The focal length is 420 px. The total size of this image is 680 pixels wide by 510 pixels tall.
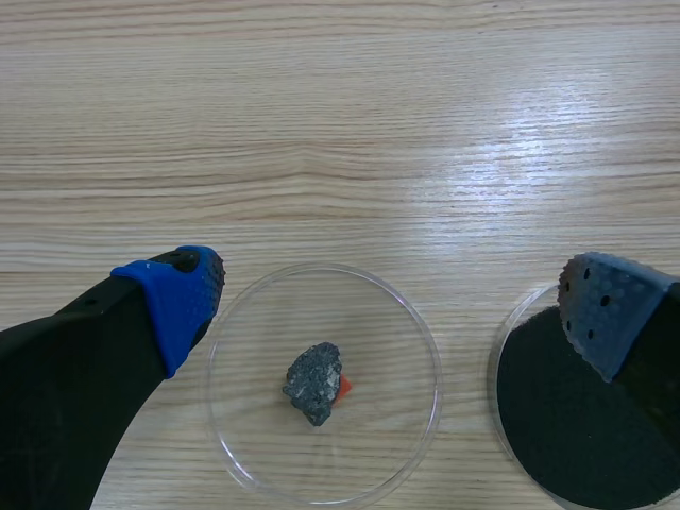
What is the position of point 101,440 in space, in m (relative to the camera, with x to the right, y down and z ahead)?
(-0.043, 0.031, 0.073)

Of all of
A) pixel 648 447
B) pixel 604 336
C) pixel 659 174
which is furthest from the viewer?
pixel 659 174

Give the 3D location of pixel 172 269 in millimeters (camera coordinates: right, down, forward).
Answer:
(-38, 2, 93)

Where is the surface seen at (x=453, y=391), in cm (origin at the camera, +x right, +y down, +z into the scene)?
(4.3, 5.0, 16.2)

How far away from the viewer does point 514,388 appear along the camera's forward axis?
15.8cm

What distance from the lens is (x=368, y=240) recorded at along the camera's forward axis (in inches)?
6.84

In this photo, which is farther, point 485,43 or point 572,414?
point 485,43

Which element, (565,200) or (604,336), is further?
(565,200)

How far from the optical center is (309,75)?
7.34 inches

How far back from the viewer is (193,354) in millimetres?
169

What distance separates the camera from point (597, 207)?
0.17 metres

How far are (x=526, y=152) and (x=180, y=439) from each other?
0.607 ft

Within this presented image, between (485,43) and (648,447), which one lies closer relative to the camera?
(648,447)

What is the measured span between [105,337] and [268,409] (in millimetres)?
103

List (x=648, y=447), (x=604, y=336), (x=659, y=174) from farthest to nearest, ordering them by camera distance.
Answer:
(x=659, y=174) > (x=648, y=447) > (x=604, y=336)

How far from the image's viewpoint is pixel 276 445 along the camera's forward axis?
0.16 m

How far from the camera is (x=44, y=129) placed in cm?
18.9

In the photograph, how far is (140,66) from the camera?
7.52 inches

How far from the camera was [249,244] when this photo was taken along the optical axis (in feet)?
0.58

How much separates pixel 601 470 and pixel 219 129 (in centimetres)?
20.4

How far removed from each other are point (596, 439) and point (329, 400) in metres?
0.10

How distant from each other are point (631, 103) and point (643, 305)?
0.468 ft

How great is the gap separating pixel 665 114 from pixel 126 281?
0.21m
